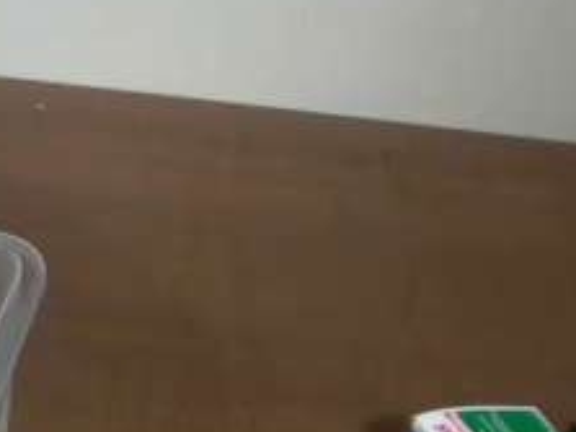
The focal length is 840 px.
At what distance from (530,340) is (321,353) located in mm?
109

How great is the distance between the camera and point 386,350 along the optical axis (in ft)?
1.369

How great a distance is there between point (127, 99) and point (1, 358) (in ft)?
1.370

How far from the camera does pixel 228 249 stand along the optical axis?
463mm

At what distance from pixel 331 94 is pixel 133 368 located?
0.333 meters

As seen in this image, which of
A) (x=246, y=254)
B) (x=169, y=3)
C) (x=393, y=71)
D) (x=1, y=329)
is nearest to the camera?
(x=1, y=329)

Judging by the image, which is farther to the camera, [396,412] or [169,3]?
[169,3]

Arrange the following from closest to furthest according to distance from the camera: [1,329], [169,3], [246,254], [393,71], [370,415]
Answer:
[1,329], [370,415], [246,254], [169,3], [393,71]

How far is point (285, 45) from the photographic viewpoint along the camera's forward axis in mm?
621

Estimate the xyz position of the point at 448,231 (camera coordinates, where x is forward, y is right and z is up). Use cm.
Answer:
(52.7, 8.9, -0.9)

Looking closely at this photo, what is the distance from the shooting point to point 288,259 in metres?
0.467

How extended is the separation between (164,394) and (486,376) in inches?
5.97

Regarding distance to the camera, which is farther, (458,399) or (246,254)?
(246,254)

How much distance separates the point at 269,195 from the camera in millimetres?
528

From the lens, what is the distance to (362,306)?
1.453 ft

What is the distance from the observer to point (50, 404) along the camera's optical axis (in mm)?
337

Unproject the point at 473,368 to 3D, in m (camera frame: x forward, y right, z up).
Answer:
(0.420, 0.082, -0.070)

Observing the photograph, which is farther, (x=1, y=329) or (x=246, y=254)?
(x=246, y=254)

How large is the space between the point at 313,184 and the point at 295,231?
6.3 cm

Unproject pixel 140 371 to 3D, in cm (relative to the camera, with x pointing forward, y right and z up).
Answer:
(36.6, -6.5, -6.8)

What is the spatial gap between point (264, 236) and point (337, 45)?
199 millimetres

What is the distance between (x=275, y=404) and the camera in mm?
368

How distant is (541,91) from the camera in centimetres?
65.6
